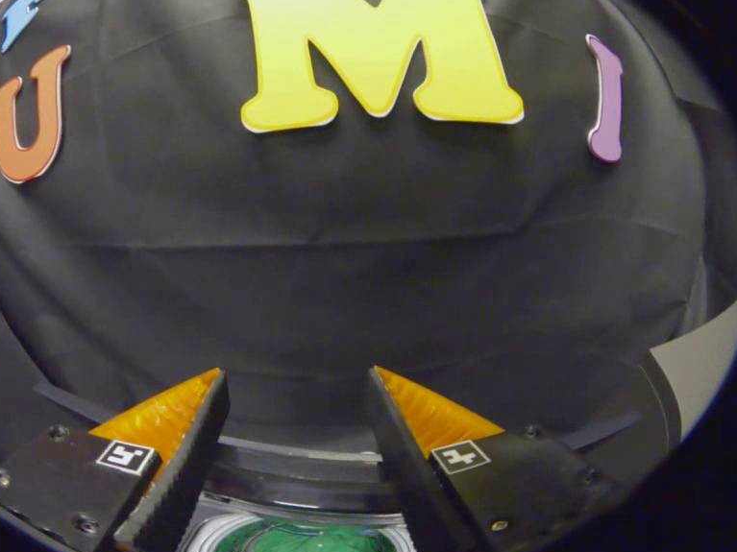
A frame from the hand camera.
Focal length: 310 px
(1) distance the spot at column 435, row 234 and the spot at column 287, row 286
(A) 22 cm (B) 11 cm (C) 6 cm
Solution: (A)
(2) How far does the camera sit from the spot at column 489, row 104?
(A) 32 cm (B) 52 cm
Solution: (A)
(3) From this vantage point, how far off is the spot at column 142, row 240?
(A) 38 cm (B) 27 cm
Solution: (A)
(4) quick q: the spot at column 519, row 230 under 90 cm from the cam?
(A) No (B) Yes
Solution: (B)
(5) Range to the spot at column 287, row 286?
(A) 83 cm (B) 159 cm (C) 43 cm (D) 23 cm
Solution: (C)
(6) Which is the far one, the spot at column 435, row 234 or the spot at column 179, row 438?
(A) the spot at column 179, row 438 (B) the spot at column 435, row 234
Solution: (B)
